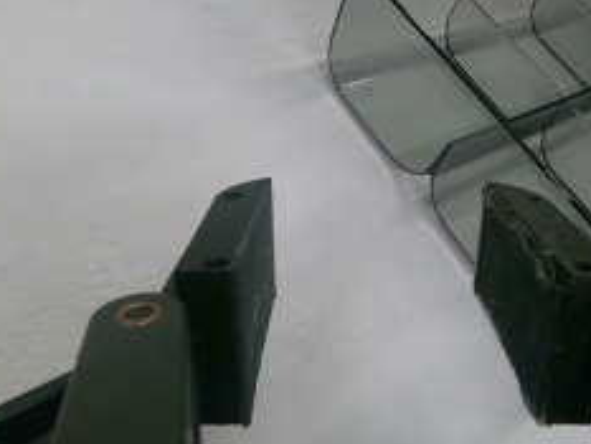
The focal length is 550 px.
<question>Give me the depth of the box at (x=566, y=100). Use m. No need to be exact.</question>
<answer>Close to 0.19 m.</answer>
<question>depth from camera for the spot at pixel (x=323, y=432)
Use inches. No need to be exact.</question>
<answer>Estimated at 5 in.</answer>
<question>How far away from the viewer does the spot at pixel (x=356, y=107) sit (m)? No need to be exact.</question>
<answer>Roughly 0.19 m.</answer>
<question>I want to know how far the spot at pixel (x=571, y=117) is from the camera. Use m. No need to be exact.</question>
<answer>Estimated at 0.21 m.</answer>
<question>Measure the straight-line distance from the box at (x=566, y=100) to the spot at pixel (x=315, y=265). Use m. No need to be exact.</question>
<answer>It comes to 0.11 m.</answer>
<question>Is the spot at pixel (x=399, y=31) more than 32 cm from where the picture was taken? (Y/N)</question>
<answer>N.</answer>
